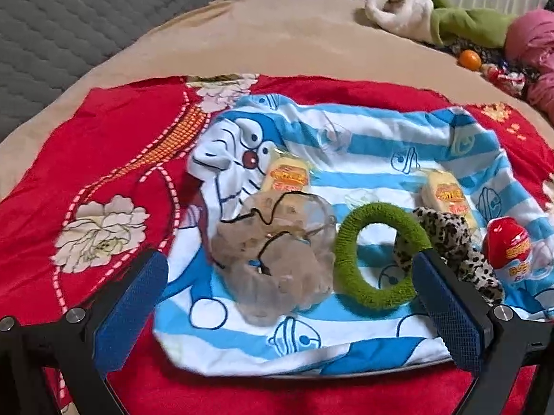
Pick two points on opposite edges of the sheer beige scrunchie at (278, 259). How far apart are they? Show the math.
Actual size ≈ 9.6 cm
Edges: (223, 282), (335, 218)
Apparent size = sqrt((335 - 223)^2 + (282 - 218)^2) = 129 px
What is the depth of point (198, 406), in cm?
13.6
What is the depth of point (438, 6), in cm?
82.8
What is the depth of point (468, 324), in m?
0.07
